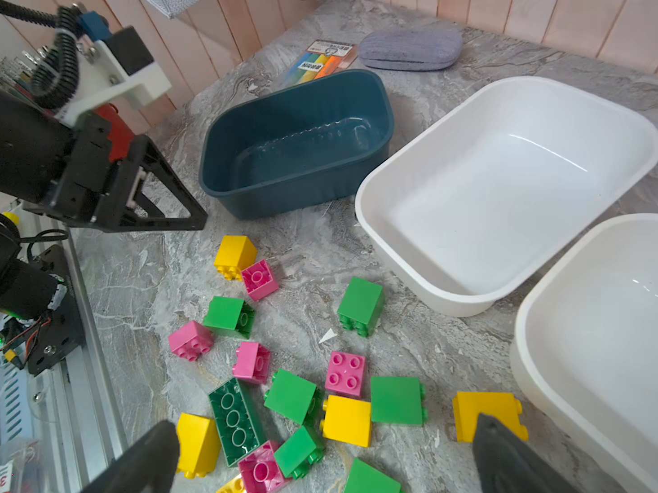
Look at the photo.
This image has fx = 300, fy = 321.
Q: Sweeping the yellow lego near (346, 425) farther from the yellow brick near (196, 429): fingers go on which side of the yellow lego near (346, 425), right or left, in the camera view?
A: left
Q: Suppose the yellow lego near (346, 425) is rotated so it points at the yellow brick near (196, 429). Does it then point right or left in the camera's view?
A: left
